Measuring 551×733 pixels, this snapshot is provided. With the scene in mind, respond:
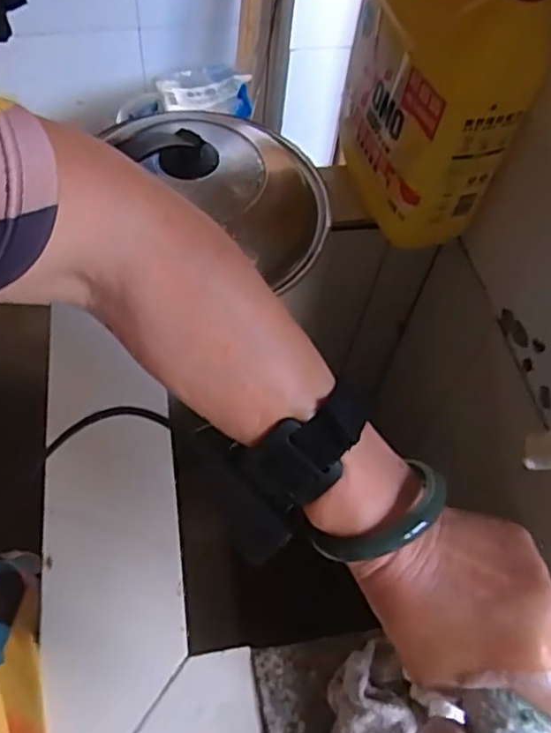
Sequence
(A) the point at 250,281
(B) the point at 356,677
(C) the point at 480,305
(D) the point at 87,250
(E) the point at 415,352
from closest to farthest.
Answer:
(D) the point at 87,250 < (A) the point at 250,281 < (B) the point at 356,677 < (C) the point at 480,305 < (E) the point at 415,352

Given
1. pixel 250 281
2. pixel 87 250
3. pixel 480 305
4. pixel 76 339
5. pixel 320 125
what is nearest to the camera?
pixel 87 250

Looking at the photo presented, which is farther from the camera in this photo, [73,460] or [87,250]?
[73,460]

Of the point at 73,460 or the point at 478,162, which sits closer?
the point at 73,460

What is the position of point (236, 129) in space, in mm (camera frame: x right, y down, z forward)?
(-44, -268, 690)

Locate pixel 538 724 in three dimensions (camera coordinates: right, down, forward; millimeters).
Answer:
(109, 148, 277)

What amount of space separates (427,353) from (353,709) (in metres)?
0.544

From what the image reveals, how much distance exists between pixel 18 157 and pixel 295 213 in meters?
0.590

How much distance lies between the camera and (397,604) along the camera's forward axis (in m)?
0.288

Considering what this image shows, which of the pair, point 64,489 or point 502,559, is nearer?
point 502,559

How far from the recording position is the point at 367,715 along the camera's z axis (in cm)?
41.9

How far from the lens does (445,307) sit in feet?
2.752

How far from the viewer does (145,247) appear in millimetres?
244

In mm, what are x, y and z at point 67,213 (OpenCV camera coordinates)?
(-76, -56, 226)

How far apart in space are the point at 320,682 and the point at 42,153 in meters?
0.405

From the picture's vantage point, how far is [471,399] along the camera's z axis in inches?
34.19

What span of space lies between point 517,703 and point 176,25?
1.473 meters

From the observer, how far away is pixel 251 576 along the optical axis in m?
0.838

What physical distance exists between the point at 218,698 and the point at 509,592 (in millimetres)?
260

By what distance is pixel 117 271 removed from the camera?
24.1cm

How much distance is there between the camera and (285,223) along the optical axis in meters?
0.783

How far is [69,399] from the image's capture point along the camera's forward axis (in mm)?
575

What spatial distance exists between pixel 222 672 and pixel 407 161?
46.8 centimetres
